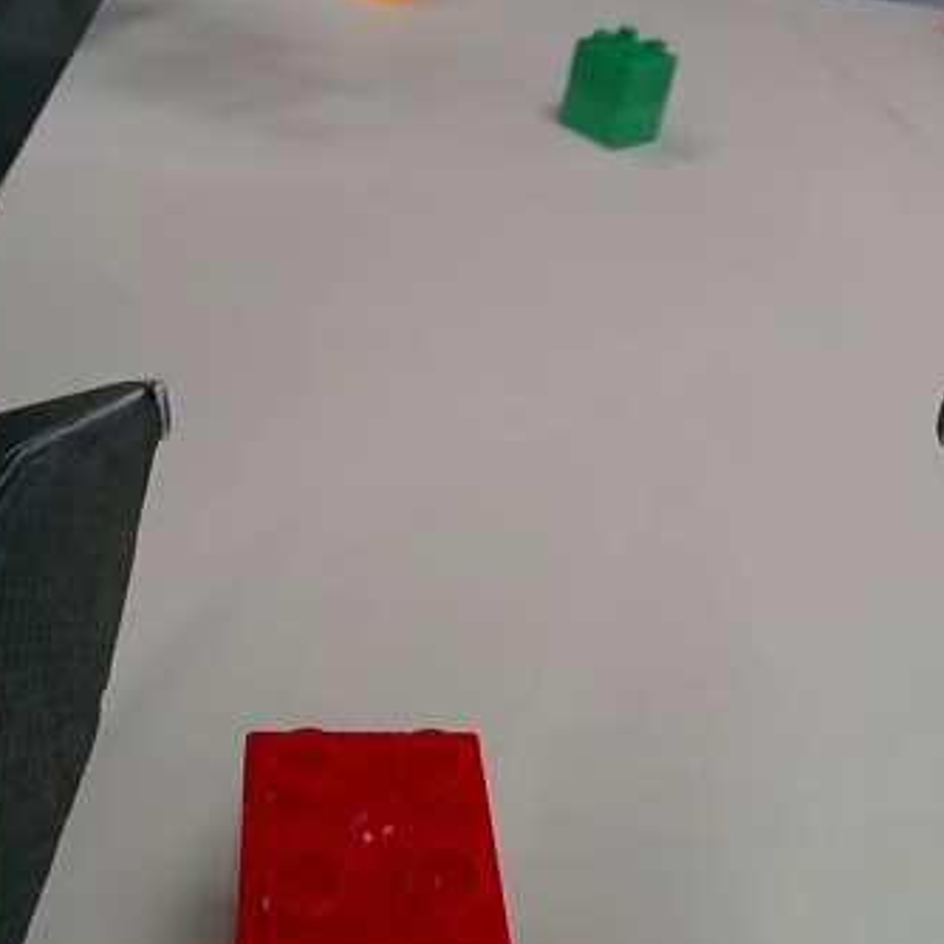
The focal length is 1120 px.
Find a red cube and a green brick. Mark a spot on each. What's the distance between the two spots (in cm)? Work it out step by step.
Red cube: at (374, 922), depth ≈ 12.5 cm
Green brick: at (620, 89), depth ≈ 44.1 cm
Difference in the image plane ≈ 17.8 cm
Depth difference = 44.1 - 12.5 = 31.6 cm
Straight-line distance = √(difference in the image plane² + depth difference²) = √(17.8² + 31.6²) = 36.3 cm
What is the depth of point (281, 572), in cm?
21.8
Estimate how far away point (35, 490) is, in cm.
7.4
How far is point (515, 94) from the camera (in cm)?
48.9
